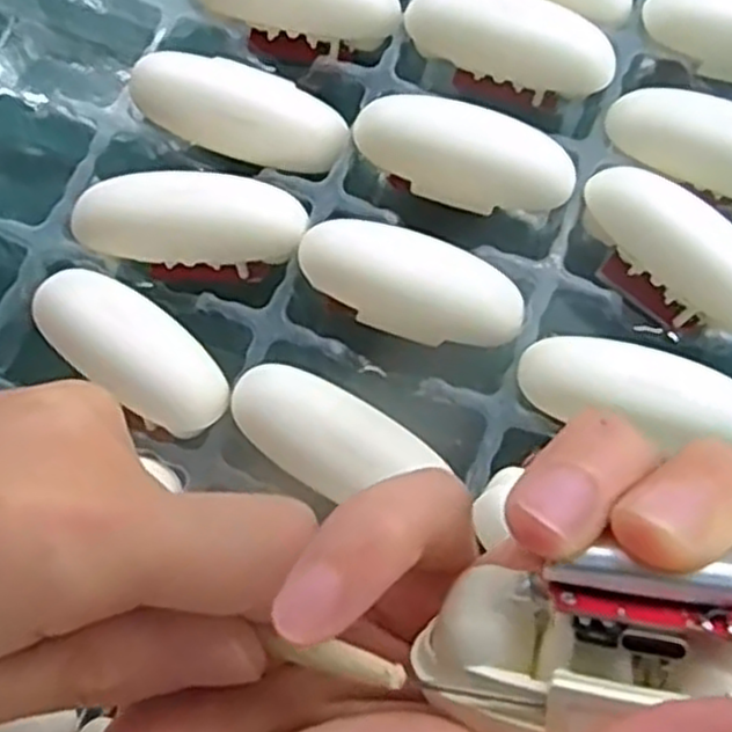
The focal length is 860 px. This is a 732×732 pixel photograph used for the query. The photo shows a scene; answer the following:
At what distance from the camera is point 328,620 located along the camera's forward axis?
4.57 inches

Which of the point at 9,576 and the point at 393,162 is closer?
the point at 9,576

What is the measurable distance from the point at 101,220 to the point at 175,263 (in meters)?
0.024

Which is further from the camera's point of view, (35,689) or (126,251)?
(126,251)

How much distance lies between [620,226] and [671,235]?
15mm

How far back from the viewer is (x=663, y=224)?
0.252 meters

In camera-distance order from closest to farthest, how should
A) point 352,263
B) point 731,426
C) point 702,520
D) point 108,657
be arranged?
point 702,520, point 108,657, point 731,426, point 352,263

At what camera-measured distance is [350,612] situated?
4.62 inches

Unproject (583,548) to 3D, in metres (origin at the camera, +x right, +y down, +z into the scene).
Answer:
(0.029, 0.024, 0.117)

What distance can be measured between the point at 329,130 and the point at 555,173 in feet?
0.230

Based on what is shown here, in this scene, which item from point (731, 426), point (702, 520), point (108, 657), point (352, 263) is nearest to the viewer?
point (702, 520)

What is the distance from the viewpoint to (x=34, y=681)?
136 mm

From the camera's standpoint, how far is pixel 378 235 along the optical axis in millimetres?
245

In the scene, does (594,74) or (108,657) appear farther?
(594,74)

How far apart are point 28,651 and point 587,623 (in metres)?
0.083

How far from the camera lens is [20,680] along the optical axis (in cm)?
13.6

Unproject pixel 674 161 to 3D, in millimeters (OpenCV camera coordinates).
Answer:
(96, -64, 259)

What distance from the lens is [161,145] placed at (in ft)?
0.879

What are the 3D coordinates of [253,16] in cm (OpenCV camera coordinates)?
(-3.6, -11.3, 27.5)

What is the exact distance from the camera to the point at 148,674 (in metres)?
0.136

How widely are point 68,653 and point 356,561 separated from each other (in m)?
0.049

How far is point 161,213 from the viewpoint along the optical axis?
24.6cm
